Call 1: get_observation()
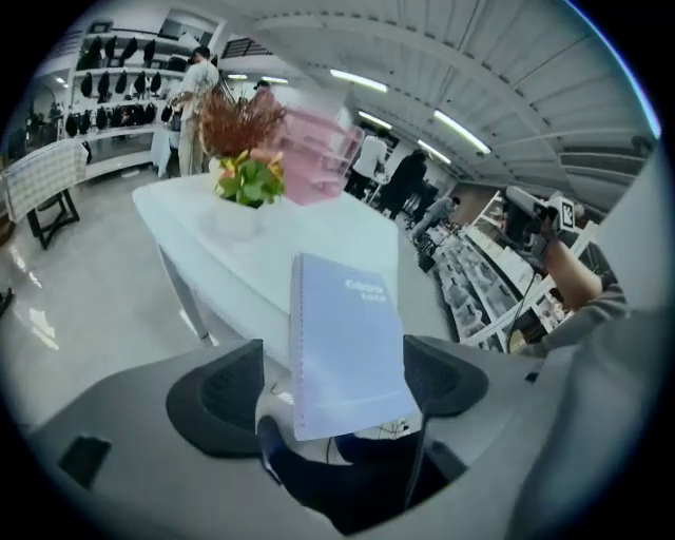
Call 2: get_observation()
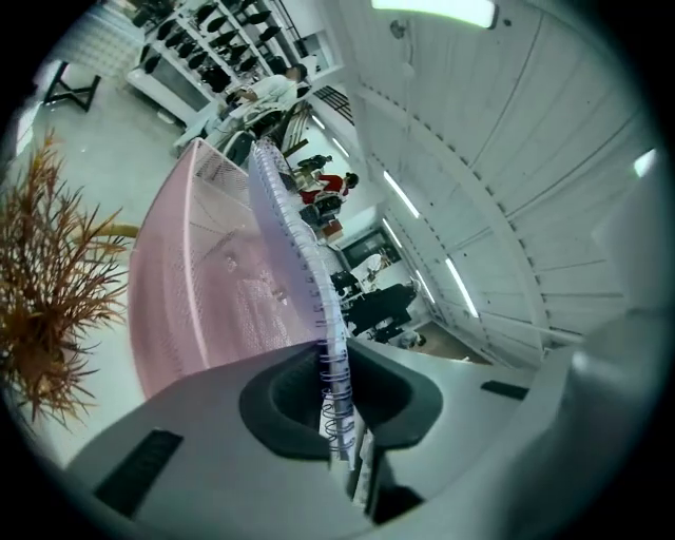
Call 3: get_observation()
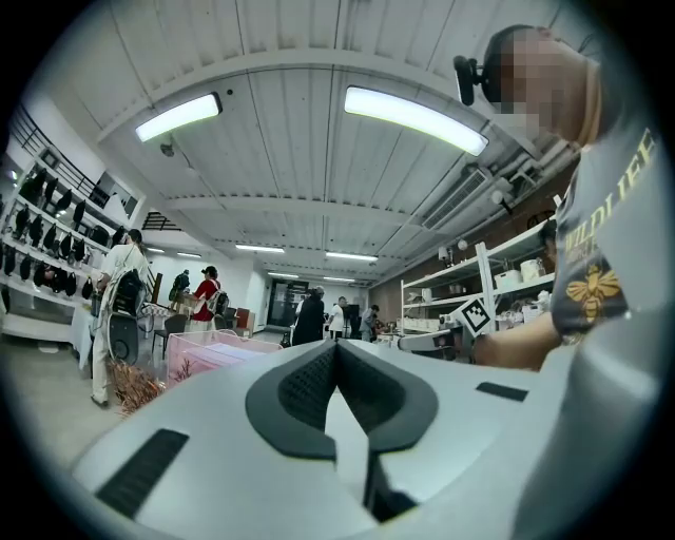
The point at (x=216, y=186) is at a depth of 207cm.
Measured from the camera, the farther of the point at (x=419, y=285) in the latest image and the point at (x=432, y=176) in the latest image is the point at (x=419, y=285) in the latest image.
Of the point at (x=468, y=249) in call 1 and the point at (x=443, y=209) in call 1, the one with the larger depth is the point at (x=443, y=209) in call 1.
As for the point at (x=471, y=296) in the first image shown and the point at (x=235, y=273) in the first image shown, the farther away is the point at (x=471, y=296) in the first image shown.
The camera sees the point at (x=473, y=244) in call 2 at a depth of 213cm.
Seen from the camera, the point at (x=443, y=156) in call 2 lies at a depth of 156cm.
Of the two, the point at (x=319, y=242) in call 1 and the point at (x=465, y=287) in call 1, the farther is the point at (x=465, y=287) in call 1.
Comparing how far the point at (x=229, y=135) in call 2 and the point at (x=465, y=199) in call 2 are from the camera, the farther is the point at (x=465, y=199) in call 2.
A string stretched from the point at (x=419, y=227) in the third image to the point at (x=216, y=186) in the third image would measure 340cm.
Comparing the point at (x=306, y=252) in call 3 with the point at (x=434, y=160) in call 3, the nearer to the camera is the point at (x=434, y=160) in call 3.
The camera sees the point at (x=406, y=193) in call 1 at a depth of 248cm.
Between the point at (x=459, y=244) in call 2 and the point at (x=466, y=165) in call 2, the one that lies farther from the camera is the point at (x=459, y=244) in call 2.
